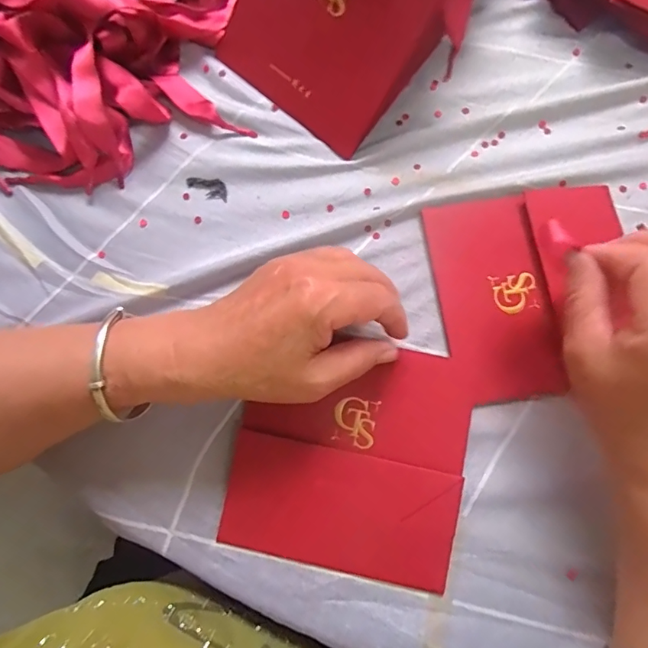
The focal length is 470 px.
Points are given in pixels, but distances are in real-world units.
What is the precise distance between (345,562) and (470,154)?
292 millimetres

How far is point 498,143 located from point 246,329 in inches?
9.80

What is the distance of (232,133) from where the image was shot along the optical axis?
35.7 centimetres

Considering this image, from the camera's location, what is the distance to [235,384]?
238 millimetres

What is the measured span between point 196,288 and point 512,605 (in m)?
0.277

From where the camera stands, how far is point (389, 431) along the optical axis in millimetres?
294

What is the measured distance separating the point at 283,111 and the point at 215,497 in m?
0.281

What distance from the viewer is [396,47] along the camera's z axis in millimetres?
307

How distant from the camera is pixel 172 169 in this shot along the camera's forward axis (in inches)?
13.70

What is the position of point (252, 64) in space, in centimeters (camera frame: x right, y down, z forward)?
(-5.5, -19.9, 36.1)

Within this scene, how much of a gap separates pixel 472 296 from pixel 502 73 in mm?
189

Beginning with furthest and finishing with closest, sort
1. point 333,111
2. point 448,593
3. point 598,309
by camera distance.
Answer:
point 333,111 > point 448,593 > point 598,309

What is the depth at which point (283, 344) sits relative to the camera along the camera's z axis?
234mm

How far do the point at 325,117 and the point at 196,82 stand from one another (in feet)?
0.353

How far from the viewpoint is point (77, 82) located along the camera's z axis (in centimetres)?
32.3

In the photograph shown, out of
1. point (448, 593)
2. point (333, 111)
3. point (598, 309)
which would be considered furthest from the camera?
point (333, 111)

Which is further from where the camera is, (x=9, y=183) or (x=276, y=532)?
(x=9, y=183)

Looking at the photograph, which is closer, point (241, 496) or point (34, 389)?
point (34, 389)

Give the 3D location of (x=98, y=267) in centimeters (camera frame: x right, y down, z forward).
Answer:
(-16.0, -4.0, 33.5)

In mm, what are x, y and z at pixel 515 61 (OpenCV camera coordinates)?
(152, -208, 374)

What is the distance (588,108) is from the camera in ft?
1.184

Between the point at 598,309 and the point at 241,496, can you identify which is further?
the point at 241,496

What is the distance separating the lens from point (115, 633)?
24.7 cm
